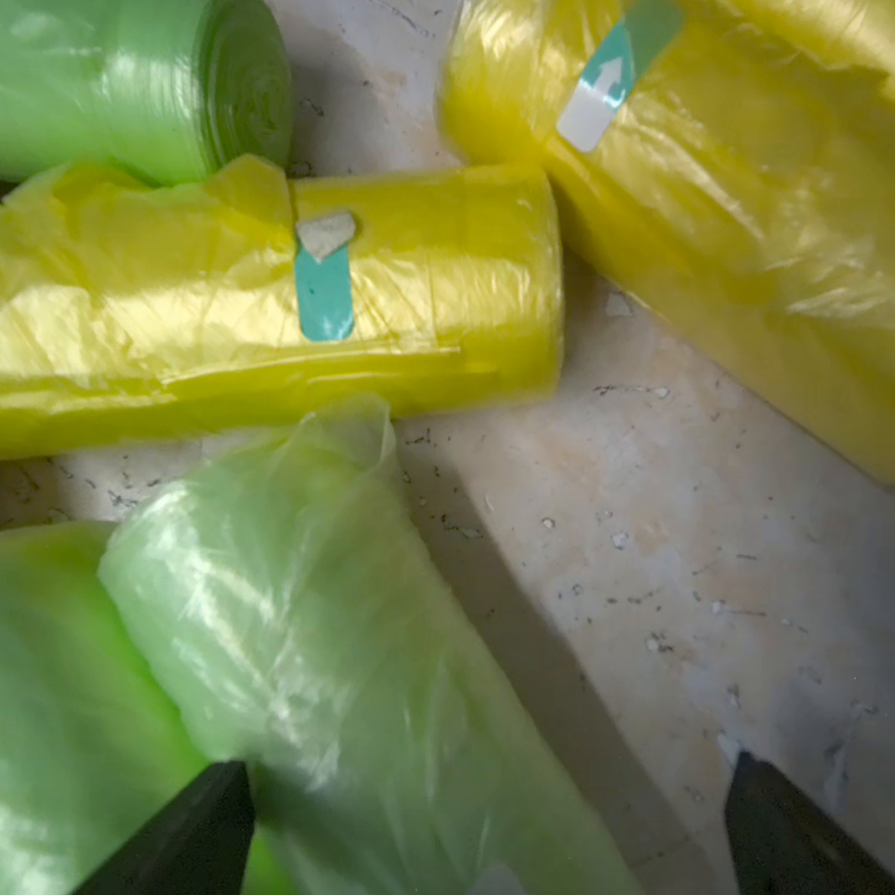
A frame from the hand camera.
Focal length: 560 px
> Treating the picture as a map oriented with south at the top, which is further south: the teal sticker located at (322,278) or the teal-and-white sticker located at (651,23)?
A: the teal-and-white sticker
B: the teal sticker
A
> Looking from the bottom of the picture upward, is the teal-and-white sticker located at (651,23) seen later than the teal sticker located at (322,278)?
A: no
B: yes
B
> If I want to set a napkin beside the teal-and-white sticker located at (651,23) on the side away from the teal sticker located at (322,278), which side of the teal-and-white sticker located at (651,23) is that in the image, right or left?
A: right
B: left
A
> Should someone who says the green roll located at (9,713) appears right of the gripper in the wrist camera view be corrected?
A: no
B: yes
B
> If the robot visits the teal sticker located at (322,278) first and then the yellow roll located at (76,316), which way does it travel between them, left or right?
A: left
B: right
A
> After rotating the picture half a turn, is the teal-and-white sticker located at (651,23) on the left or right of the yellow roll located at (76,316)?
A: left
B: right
A
